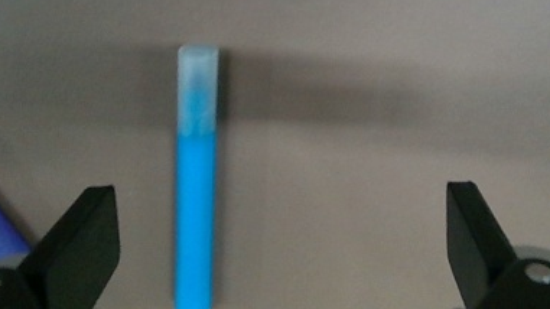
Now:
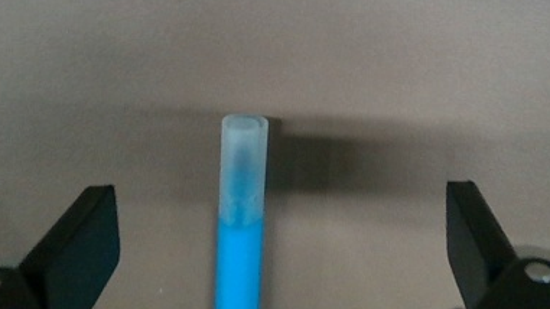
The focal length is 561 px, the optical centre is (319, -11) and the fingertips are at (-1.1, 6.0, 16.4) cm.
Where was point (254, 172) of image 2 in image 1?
[207, 93]
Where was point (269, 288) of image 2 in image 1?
[223, 189]
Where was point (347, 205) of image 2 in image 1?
[305, 123]
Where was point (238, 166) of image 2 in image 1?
[194, 88]
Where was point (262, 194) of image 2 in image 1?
[214, 111]
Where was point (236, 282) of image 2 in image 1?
[192, 182]
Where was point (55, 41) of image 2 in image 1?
out of view
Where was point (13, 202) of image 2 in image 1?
[0, 121]
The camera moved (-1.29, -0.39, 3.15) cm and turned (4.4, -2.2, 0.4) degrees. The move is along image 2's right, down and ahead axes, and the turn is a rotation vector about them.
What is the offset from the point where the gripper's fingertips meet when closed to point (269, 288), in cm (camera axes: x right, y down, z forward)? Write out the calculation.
In image 1: (223, 189)
Lens distortion: small
Without the rotation = (223, 189) rotated by (-4.4, 2.2, -0.4) degrees = (244, 238)
Disparity in y = 238 - 288 = -50 px
Pixels from centre = 238 - (-11) = 249 px
Depth = (focal length * move down - pixels from centre * move ahead) / disparity = (561 * (-0.39) - 249 * 3.15) / (-50) = (-218.79 - 784.35) / (-50) = -1003.14 / (-50) = 20.1 cm
Right of the camera = (x - centre x) * depth / focal length = (269 - 319) * 20.1 / 561 = -1.8 cm
Down from the camera = (y - centre y) * depth / focal length = (288 - (-11)) * 20.1 / 561 = 10.7 cm
Offset = (right, down, depth) - fingertips = (-1.8, 10.7, 20.1) - (-1.1, 6.0, 16.4) = (-0.7, 4.7, 3.7) cm
Is that point where the fingertips would close? no
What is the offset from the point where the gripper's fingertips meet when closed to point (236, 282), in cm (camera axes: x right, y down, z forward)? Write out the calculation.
In image 1: (192, 182)
Lens distortion: small
Without the rotation = (192, 182) rotated by (-4.4, 2.2, -0.4) degrees = (213, 231)
Disparity in y = 231 - 282 = -51 px
Pixels from centre = 231 - (-11) = 242 px
Depth = (focal length * move down - pixels from centre * move ahead) / disparity = (561 * (-0.39) - 242 * 3.15) / (-51) = (-218.79 - 762.3) / (-51) = -981.09 / (-51) = 19.2 cm
Right of the camera = (x - centre x) * depth / focal length = (236 - 319) * 19.2 / 561 = -2.8 cm
Down from the camera = (y - centre y) * depth / focal length = (282 - (-11)) * 19.2 / 561 = 10.0 cm
Offset = (right, down, depth) - fingertips = (-2.8, 10.0, 19.2) - (-1.1, 6.0, 16.4) = (-1.7, 4.0, 2.8) cm
Is that point where the fingertips would close? no
